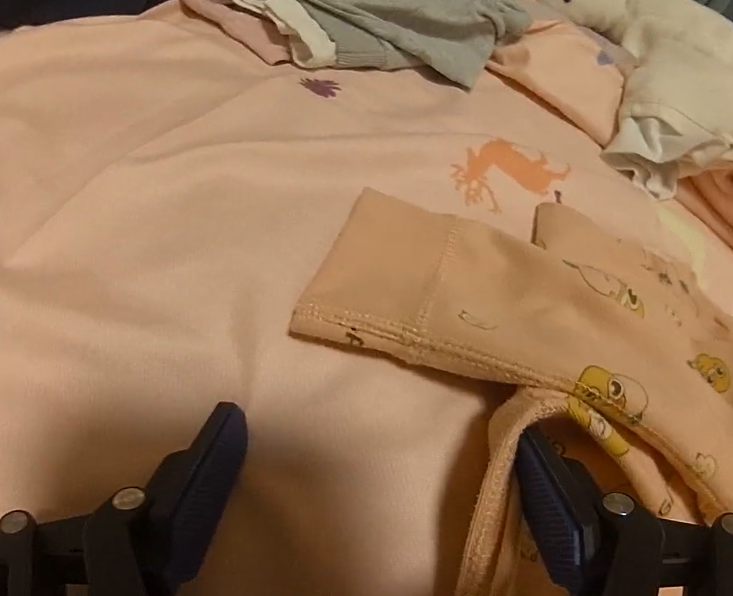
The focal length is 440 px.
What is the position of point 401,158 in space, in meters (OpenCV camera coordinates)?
(0.016, -0.067, 0.200)

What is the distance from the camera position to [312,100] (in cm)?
21.3

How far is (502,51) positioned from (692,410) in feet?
1.15

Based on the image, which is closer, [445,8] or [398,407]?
[398,407]

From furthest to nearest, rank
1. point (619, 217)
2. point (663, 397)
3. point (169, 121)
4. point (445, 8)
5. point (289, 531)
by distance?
point (445, 8)
point (619, 217)
point (169, 121)
point (663, 397)
point (289, 531)

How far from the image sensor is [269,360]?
118 millimetres

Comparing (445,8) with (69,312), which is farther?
(445,8)

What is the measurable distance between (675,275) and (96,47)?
384 mm

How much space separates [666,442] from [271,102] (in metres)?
0.22

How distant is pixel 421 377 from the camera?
130 millimetres

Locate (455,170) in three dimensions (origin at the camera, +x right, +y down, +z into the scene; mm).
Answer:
(44, -63, 206)

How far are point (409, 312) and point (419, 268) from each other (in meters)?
0.02

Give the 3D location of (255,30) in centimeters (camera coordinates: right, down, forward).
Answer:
(-7.5, -17.8, 24.6)

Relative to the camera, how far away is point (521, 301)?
0.15 m

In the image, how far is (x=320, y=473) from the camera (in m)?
0.10

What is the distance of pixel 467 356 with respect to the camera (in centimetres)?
12.4

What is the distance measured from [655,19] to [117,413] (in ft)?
2.82

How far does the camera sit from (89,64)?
18.3 centimetres

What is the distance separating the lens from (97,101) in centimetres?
16.6

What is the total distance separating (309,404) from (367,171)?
0.11 metres

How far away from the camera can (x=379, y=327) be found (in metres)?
0.13

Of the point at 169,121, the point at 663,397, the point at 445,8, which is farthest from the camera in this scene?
the point at 445,8

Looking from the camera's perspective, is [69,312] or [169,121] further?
[169,121]
